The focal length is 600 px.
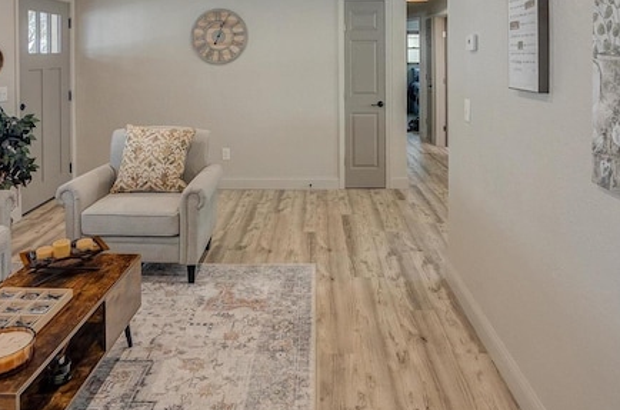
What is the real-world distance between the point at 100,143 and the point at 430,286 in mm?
4514

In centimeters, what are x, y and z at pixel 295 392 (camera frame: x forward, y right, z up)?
(251, -6, -77)

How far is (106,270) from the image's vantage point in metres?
2.66

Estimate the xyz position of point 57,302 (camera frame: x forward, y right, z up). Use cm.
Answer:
(221, -91, -35)

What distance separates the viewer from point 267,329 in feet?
10.2

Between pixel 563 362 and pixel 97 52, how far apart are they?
6078mm

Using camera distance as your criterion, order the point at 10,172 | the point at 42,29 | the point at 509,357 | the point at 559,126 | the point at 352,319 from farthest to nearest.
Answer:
1. the point at 42,29
2. the point at 10,172
3. the point at 352,319
4. the point at 509,357
5. the point at 559,126

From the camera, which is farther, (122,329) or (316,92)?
(316,92)

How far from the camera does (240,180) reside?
22.5ft

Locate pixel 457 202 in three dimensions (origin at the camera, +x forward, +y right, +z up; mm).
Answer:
(3573, 884, 18)

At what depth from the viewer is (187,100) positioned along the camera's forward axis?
6750mm

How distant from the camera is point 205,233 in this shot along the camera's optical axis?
3951mm

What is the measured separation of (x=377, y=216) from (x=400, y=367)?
293 cm

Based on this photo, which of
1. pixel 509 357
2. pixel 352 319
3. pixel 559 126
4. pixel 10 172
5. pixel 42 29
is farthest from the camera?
pixel 42 29

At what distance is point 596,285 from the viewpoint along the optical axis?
173 cm

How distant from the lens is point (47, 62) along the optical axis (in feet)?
20.0

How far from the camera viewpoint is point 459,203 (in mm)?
3540

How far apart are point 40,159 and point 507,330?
4.96m

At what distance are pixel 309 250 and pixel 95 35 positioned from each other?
3871 millimetres

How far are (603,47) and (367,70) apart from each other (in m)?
5.18

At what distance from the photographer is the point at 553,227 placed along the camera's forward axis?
2.06 m

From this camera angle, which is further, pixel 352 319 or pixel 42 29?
pixel 42 29
